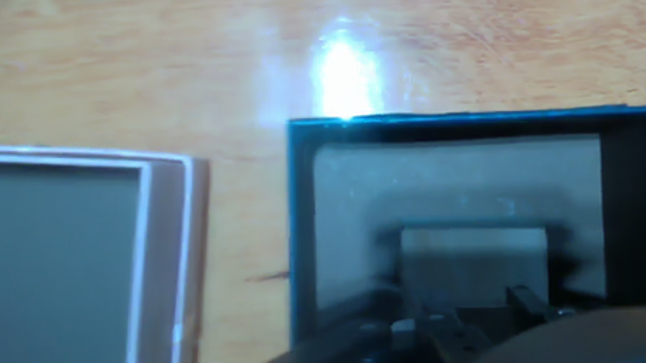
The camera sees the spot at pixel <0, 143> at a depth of 13 in.
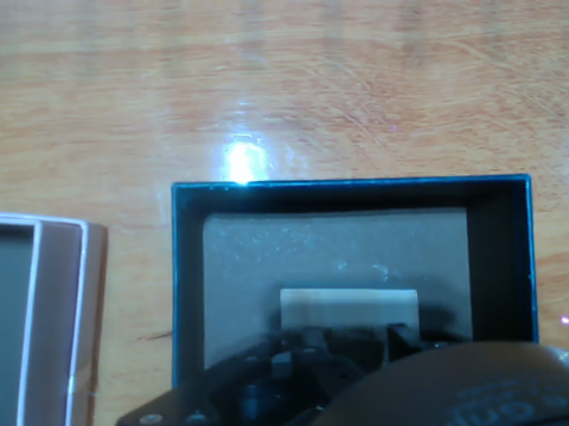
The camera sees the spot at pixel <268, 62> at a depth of 12 in.
